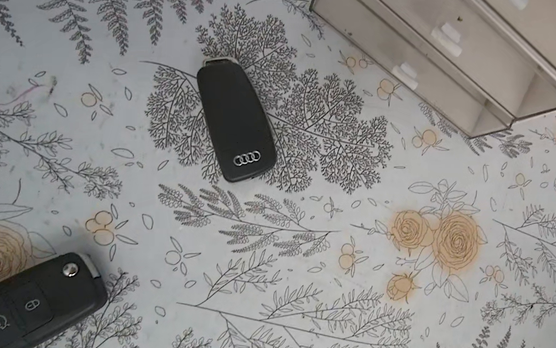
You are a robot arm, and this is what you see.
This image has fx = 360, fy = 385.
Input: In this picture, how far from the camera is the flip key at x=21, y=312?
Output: Around 21.1 centimetres.
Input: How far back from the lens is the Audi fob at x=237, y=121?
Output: Around 22.3 centimetres.
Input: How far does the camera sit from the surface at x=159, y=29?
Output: Around 24.2 centimetres.
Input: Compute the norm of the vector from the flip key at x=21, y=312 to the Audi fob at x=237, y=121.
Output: Around 13.8 centimetres.
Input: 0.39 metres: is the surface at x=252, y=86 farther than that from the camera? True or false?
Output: False.
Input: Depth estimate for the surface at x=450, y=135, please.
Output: Around 25.7 centimetres.
